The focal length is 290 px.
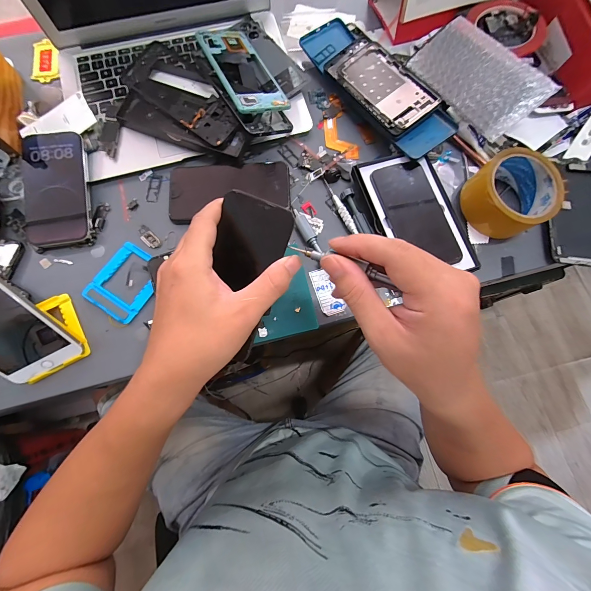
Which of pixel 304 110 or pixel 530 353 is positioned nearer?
pixel 304 110

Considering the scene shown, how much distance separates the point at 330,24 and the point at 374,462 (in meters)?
0.657

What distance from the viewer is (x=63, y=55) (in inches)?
16.30

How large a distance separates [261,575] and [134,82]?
0.552m

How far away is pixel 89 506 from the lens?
0.773 feet

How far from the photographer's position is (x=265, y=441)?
1.675ft

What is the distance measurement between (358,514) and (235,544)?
0.111 metres

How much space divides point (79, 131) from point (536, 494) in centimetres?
66.6

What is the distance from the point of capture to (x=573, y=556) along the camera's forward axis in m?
0.201

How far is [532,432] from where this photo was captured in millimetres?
1001

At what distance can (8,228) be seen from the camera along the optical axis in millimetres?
359

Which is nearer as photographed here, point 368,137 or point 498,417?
point 498,417

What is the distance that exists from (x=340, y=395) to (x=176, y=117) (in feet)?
1.759

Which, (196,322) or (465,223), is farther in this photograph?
(465,223)

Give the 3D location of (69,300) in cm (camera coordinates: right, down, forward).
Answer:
(-27.0, 0.5, 34.4)

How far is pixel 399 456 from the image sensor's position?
19.78 inches

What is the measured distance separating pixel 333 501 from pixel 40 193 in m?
0.489

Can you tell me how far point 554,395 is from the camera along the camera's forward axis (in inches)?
39.57

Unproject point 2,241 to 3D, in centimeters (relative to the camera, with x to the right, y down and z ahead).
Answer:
(-35.7, -6.6, 35.0)

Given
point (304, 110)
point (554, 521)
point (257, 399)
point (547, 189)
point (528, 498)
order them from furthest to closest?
point (257, 399) → point (304, 110) → point (547, 189) → point (528, 498) → point (554, 521)

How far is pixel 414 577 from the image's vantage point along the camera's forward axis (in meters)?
0.196

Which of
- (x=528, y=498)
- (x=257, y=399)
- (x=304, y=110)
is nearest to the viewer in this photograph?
(x=528, y=498)

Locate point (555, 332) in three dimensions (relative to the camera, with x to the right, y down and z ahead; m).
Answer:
(0.972, 0.139, 1.074)
